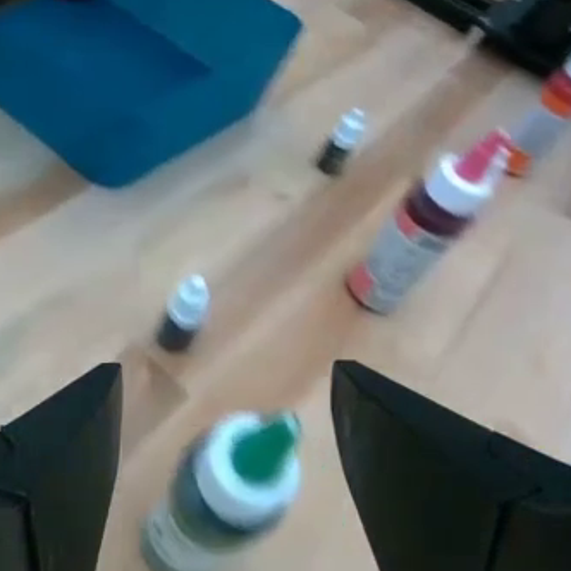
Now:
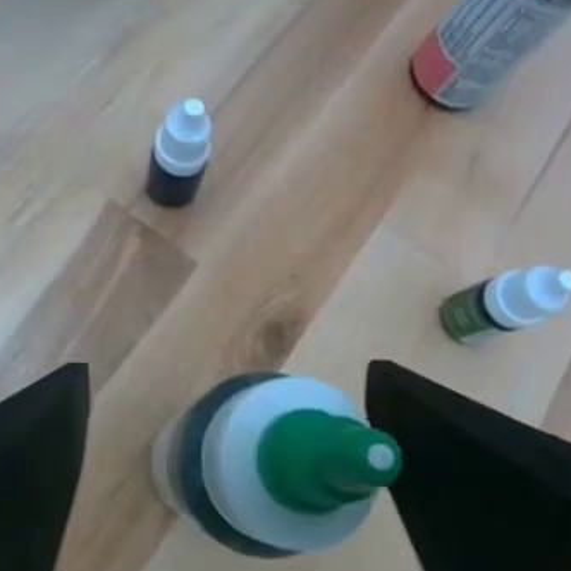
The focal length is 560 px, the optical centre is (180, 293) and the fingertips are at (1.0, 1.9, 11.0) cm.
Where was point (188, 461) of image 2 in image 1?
[185, 482]
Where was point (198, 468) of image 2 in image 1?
[193, 482]
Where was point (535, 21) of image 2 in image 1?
[419, 258]
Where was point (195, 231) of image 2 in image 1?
[190, 371]
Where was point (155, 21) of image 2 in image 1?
[174, 230]
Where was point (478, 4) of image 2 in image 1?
[384, 244]
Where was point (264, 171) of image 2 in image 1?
[242, 335]
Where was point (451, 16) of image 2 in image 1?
[369, 250]
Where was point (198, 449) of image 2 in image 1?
[191, 471]
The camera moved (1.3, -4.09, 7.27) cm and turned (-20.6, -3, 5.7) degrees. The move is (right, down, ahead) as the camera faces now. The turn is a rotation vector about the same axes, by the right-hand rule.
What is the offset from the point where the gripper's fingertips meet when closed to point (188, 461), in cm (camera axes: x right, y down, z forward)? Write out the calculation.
In image 1: (185, 482)
Lens distortion: small
Without the rotation = (185, 482) rotated by (20.6, 3, -5.7) degrees = (222, 272)
Disparity in y = 272 - 461 = -189 px
Pixels from centre = 272 - 293 = -21 px
Depth = (focal length · move down - pixels from centre · move ahead) / disparity = (560 · (-4.09) - (-21) · 7.27) / (-189) = (-2290.4 - (-152.67)) / (-189) = -2137.73 / (-189) = 11.3 cm
Right of the camera = (x - centre x) · depth / focal length = (188 - 180) · 11.3 / 560 = 0.2 cm
Down from the camera = (y - centre y) · depth / focal length = (461 - 293) · 11.3 / 560 = 3.4 cm
Offset = (right, down, depth) - fingertips = (0.2, 3.4, 11.3) - (1.0, 1.9, 11.0) = (-0.8, 1.5, 0.3) cm
Between the fingers? maybe
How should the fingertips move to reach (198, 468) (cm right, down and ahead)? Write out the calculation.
In image 1: (193, 482)
Lens distortion: small
Without the rotation = (193, 482) rotated by (20.6, 3, -5.7) degrees = (229, 271)
Disparity in y = 271 - 468 = -197 px
Pixels from centre = 271 - 293 = -22 px
Depth = (focal length · move down - pixels from centre · move ahead) / disparity = (560 · (-4.09) - (-22) · 7.27) / (-197) = (-2290.4 - (-159.94)) / (-197) = -2130.46 / (-197) = 10.8 cm
Right of the camera = (x - centre x) · depth / focal length = (198 - 180) · 10.8 / 560 = 0.3 cm
Down from the camera = (y - centre y) · depth / focal length = (468 - 293) · 10.8 / 560 = 3.4 cm
Offset = (right, down, depth) - fingertips = (0.3, 3.4, 10.8) - (1.0, 1.9, 11.0) = (-0.7, 1.5, -0.2) cm
Between the fingers? maybe
